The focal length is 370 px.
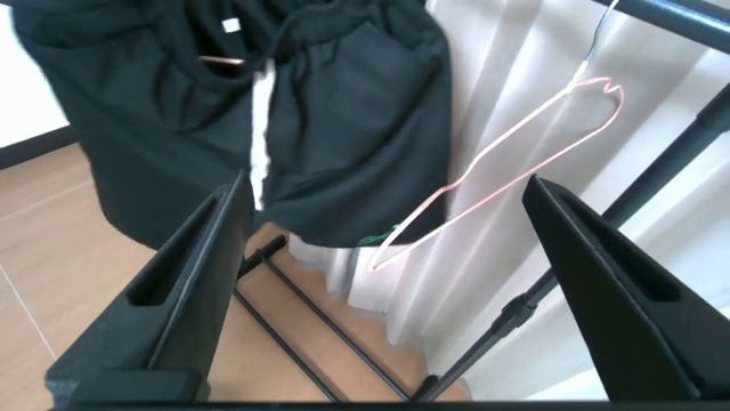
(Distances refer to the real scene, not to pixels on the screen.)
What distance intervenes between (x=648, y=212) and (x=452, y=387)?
870mm

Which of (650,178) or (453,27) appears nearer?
(650,178)

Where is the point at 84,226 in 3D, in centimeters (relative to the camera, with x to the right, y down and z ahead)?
(-104.9, 7.7, 134.6)

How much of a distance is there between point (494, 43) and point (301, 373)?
102.0cm

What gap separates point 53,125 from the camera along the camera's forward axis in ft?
4.650

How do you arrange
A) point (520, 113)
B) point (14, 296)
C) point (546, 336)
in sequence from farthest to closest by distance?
1. point (14, 296)
2. point (546, 336)
3. point (520, 113)

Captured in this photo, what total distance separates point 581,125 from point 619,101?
0.061 meters

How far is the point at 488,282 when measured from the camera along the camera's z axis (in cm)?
88.0

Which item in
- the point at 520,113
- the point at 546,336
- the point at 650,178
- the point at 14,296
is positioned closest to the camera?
the point at 650,178

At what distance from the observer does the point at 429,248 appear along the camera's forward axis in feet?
3.023

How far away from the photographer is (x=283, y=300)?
125.3cm

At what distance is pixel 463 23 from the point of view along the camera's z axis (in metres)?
0.558

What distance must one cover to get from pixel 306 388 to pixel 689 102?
1093mm

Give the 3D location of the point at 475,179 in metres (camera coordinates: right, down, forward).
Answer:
(0.212, -0.051, 0.711)

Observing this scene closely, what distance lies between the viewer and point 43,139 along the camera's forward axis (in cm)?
142.8

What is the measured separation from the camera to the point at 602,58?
0.460m

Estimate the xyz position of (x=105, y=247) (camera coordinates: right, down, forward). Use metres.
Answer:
(-0.945, 0.149, 1.310)

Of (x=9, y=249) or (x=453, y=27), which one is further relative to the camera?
(x=9, y=249)

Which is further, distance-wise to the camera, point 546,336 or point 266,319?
point 266,319

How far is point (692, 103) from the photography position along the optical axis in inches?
16.18

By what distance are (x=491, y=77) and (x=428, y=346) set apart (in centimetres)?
93.7

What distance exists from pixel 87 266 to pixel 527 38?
147.8 cm

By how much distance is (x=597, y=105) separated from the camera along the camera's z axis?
0.493 meters
